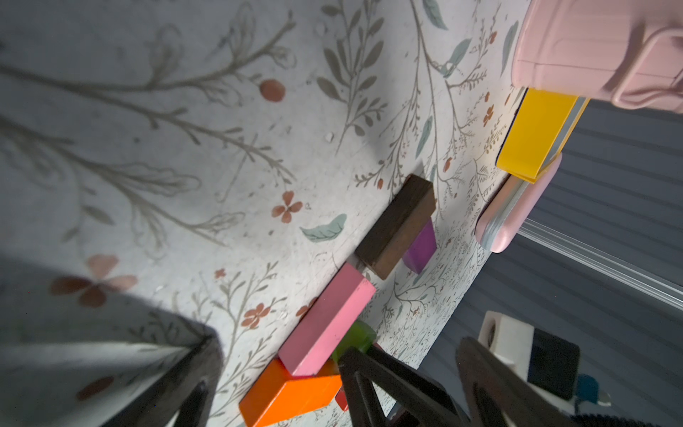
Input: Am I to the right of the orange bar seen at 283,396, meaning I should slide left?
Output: Yes.
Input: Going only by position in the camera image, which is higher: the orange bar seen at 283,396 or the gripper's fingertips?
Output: The gripper's fingertips.
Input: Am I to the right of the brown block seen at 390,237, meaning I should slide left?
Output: No.
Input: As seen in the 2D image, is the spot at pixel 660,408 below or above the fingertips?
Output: Below.
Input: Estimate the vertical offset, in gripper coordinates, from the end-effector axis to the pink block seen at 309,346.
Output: Down by 2.8 cm.
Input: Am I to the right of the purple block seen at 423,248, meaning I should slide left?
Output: No.
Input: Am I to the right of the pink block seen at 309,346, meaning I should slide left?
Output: Yes.
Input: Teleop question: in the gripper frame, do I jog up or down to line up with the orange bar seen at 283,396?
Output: Down.
